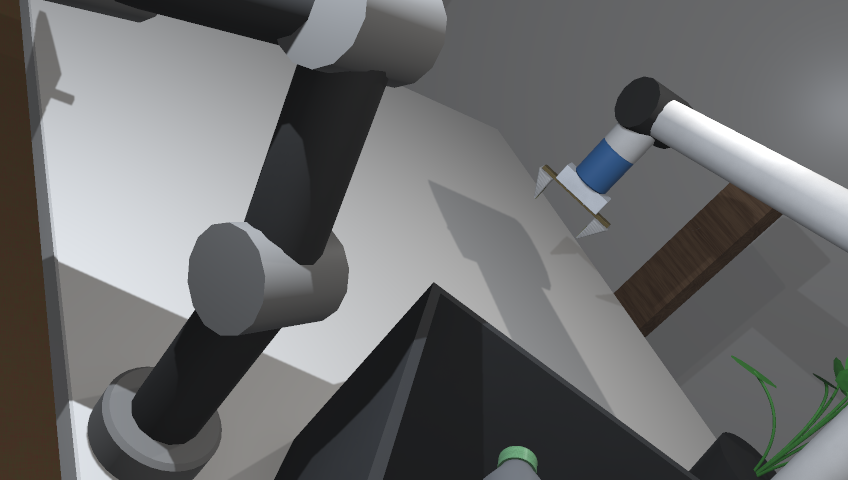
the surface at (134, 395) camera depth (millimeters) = 591
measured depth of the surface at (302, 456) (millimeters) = 616
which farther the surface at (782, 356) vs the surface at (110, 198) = surface at (782, 356)
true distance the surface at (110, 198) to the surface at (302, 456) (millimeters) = 363
